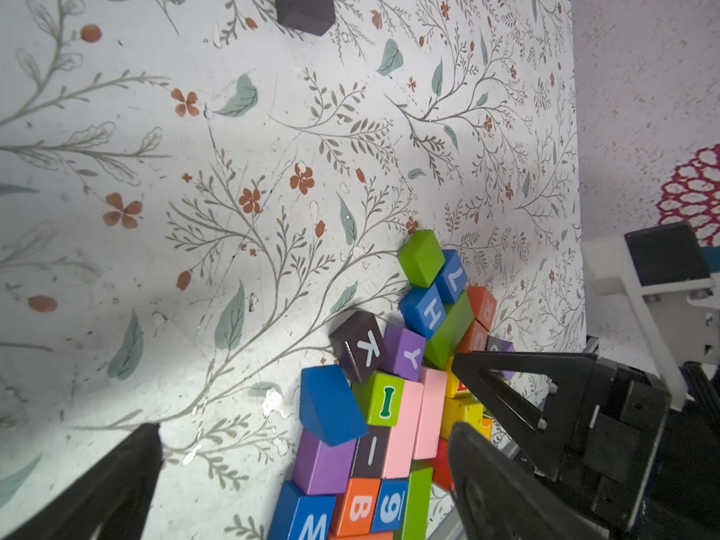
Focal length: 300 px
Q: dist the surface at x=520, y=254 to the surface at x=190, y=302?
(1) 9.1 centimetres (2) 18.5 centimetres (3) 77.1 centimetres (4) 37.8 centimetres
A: (4)
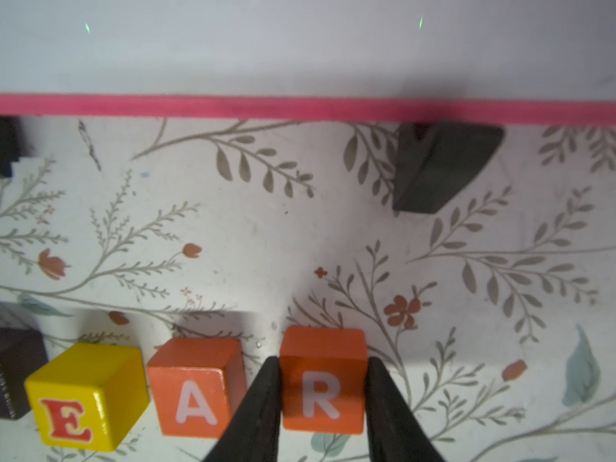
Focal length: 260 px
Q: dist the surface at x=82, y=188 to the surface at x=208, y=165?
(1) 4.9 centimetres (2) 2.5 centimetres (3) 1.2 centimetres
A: (1)
